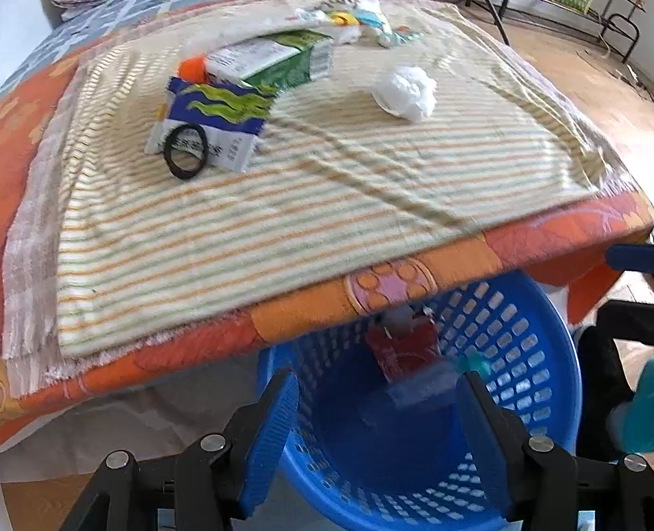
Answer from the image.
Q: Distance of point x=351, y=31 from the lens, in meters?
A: 0.316 m
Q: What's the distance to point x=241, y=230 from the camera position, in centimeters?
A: 20.5 cm
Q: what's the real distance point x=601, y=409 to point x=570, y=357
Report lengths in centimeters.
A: 30.0 cm
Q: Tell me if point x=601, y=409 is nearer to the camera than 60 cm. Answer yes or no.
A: yes
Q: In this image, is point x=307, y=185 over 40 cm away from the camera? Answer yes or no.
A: no
